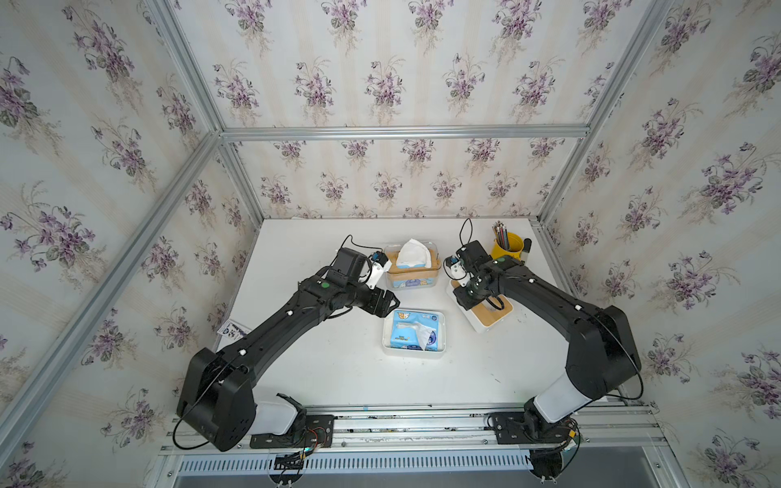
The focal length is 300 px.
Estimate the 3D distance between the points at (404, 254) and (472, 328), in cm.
30.8
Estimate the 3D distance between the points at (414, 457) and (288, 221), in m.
0.94
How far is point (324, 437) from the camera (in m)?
0.73
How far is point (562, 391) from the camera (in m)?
0.56
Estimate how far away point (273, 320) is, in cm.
50.0
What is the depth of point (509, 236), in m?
1.02
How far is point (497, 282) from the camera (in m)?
0.62
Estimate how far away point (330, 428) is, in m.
0.74
